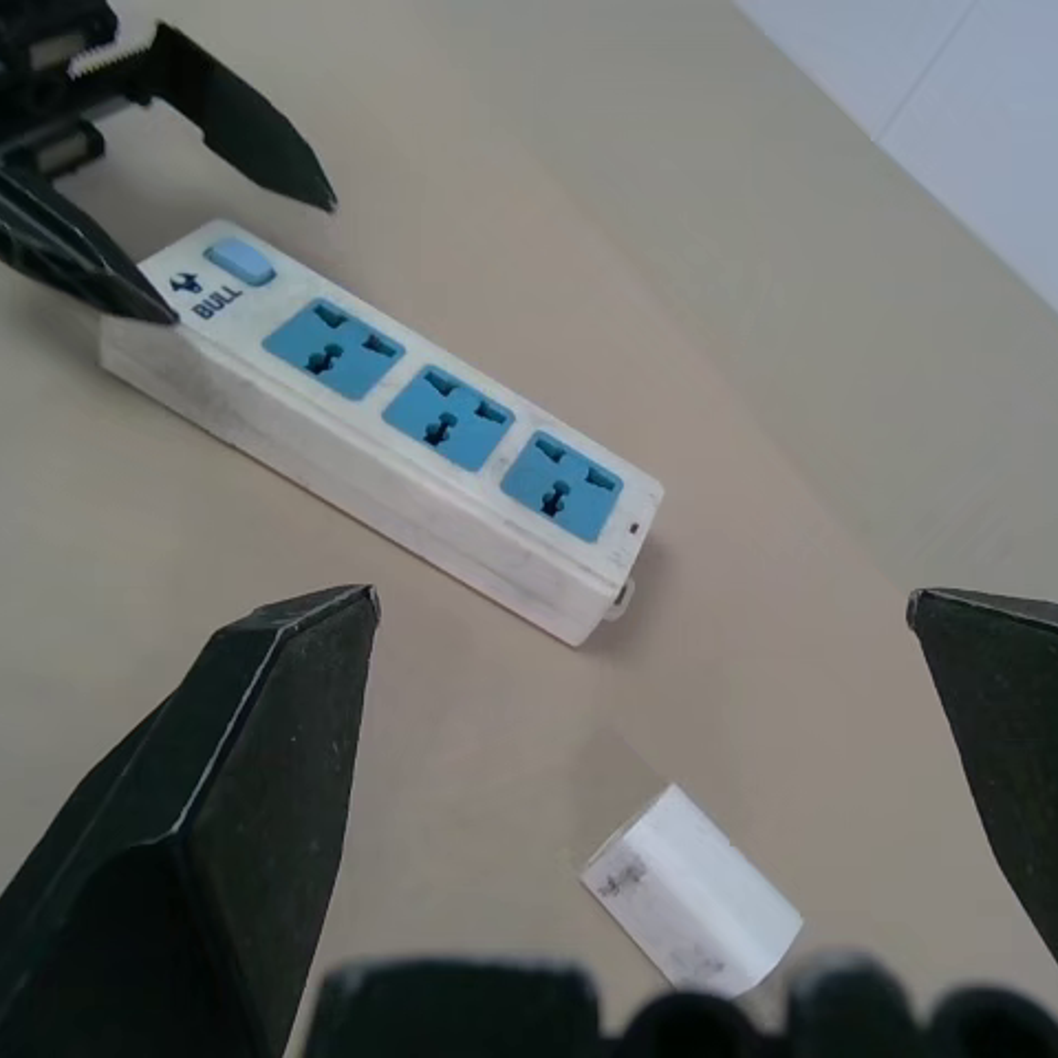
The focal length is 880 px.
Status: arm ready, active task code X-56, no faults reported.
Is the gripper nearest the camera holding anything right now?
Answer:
No, its dark jaws are open and not gripping anything.
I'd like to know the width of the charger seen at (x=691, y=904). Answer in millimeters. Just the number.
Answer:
46
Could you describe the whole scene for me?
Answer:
A white BULL power strip with three blue socket panels lies on a plain beige-brown surface, with a small white block nearby. Dark open gripper jaws frame the lower part of the view, and another dark gripper reaches in at the top left, close to one end of the power strip.
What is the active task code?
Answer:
It's X-56.
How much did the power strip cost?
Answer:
I can't tell what the power strip cost from a photo.
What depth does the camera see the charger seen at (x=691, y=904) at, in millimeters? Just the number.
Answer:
206
